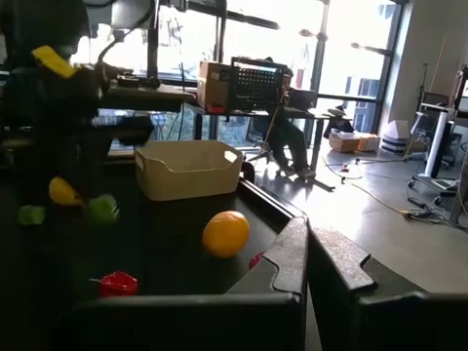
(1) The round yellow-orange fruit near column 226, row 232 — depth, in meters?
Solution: 0.398
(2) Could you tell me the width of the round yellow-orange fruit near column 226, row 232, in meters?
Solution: 0.058
